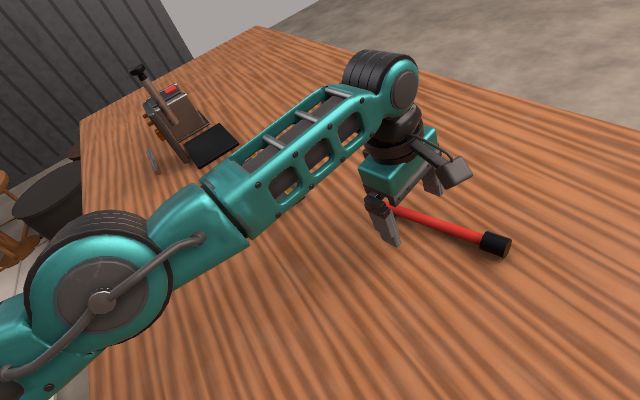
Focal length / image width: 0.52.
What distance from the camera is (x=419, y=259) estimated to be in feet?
1.574

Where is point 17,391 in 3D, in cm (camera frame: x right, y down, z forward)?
(-20.3, 12.8, 22.7)

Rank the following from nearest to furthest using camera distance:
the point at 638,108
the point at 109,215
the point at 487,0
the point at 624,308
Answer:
the point at 109,215
the point at 624,308
the point at 638,108
the point at 487,0

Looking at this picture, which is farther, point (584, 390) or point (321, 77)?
point (321, 77)

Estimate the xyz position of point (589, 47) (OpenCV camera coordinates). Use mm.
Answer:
(1604, -908, 2018)

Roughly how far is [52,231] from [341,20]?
328.8 centimetres

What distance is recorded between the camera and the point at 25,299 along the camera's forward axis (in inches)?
8.30

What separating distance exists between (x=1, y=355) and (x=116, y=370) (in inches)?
14.09

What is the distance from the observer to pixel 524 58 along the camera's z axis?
2.146 metres

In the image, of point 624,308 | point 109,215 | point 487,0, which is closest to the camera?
point 109,215

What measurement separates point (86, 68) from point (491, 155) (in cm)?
373.9

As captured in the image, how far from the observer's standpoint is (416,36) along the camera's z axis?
2849 millimetres

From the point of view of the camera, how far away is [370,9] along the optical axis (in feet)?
12.012

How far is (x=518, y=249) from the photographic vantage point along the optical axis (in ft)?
1.460

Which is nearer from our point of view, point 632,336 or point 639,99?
point 632,336

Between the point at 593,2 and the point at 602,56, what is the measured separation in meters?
0.764

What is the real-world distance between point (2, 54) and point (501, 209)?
12.833ft

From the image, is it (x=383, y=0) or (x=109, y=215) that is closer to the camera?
(x=109, y=215)

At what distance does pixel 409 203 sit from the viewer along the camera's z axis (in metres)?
0.557

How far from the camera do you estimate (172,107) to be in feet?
3.023

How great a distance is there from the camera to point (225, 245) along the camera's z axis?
0.266 meters

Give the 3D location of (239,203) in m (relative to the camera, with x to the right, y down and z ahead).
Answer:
(-0.063, 0.003, 0.264)

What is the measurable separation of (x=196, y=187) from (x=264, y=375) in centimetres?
28.8
